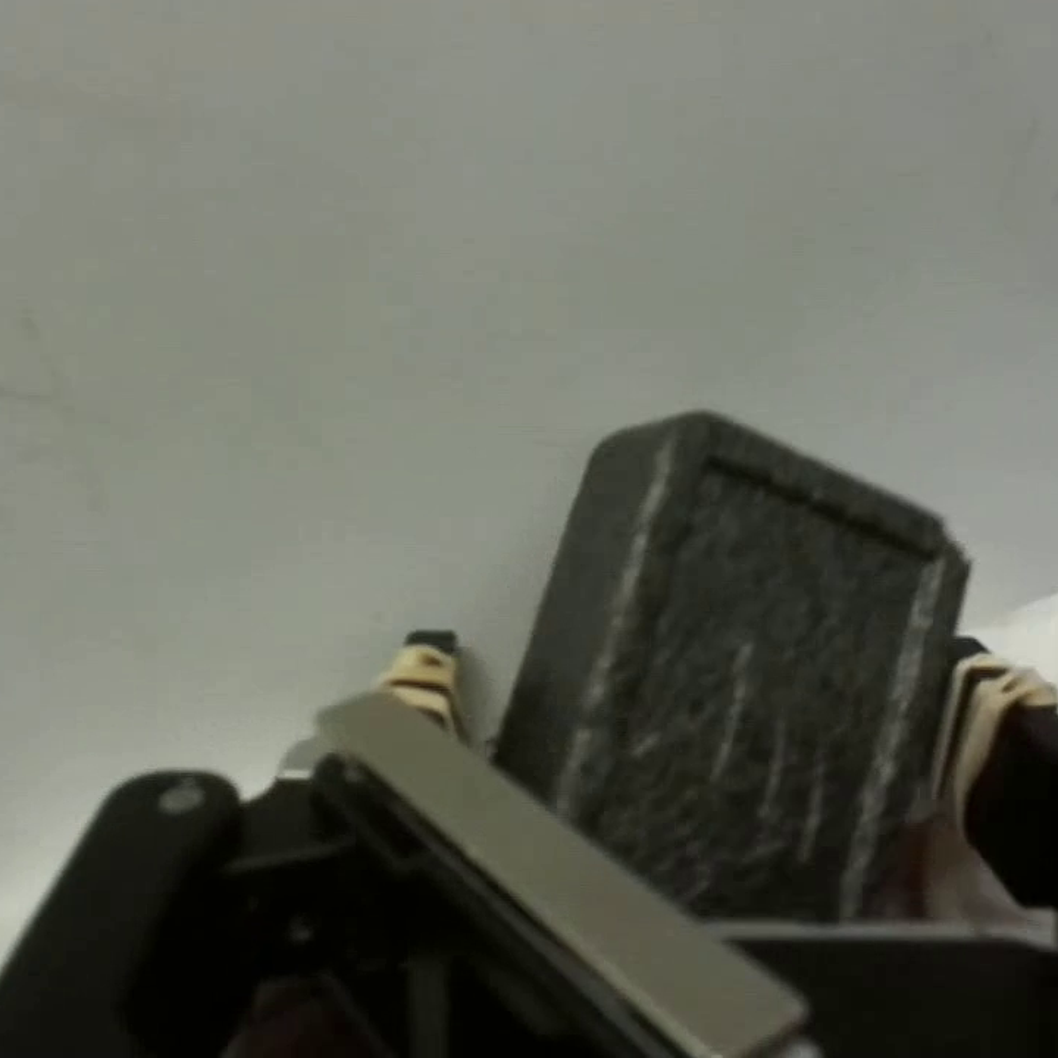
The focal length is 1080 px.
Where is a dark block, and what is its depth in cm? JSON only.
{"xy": [717, 732], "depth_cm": 14.1}
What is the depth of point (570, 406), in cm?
16.3
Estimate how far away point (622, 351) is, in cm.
16.4
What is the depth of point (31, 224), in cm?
12.1
